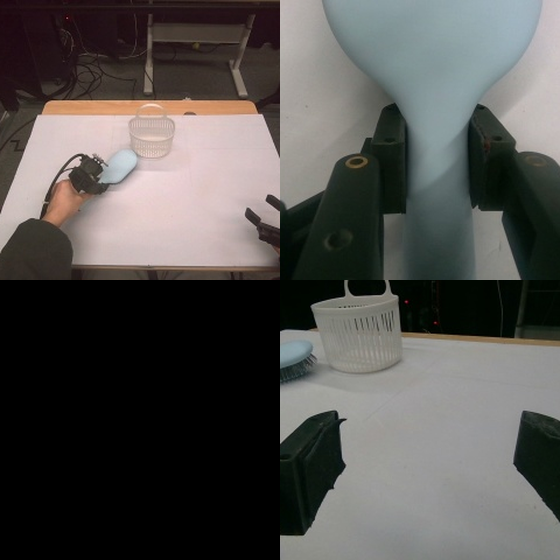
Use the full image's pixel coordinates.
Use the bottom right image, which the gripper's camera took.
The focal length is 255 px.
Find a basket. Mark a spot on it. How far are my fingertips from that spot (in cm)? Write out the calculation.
Where the fingertips would meet: at (428, 434), depth ≈ 11.2 cm
Basket: at (359, 329), depth ≈ 33.8 cm
Forward = object depth − fingertip depth = 33.8 − 11.2 = 22.6 cm
Right of the fingertips ≈ -7.3 cm
Down from the fingertips ≈ -12.7 cm
Total distance = √(forward² + right² + down²) = √(22.6² + (-7.3)² + (-12.7)²) = 26.9 cm
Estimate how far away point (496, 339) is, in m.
0.521
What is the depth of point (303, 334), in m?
0.636
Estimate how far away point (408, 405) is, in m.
0.289
